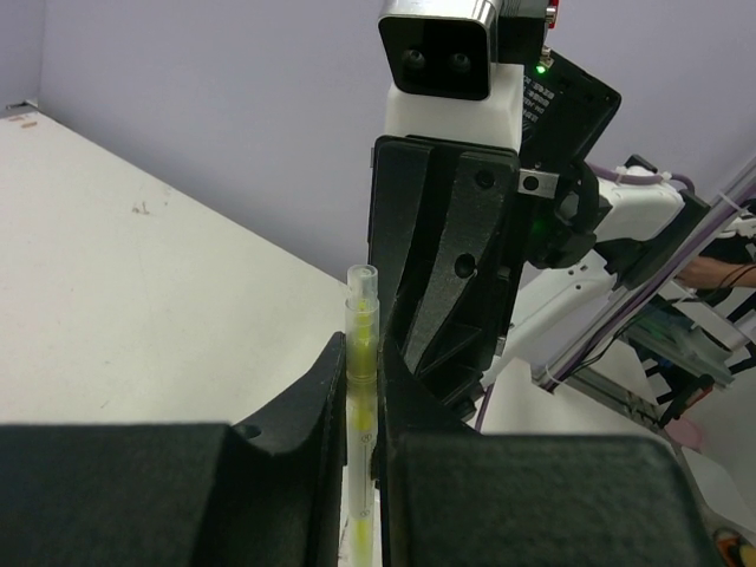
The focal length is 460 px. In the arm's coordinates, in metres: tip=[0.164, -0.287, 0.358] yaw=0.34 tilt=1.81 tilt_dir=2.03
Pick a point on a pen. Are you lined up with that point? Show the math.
Pen: at (360, 310)
Where the gripper would land if it went straight down: (359, 363)
Gap right in the image ~ -0.007 m
Gap up in the image ~ 0.004 m
Image right, in the arm's axes = (cos(yaw), sin(yaw)) = (cos(0.34), sin(0.34)) = (0.943, 0.333)
Image up, in the arm's axes = (-sin(yaw), cos(yaw)) = (-0.333, 0.943)
Move = gap right * image right + gap up * image up = -0.007 * (0.943, 0.333) + 0.004 * (-0.333, 0.943) = (-0.008, 0.001) m
Target = tip + move = (0.164, -0.287) + (-0.008, 0.001) = (0.156, -0.286) m
Distance to move = sqrt((-0.008)**2 + 0.001**2) = 0.008 m
Lined up (within 0.02 m)? 0.008 < 0.02, so yes
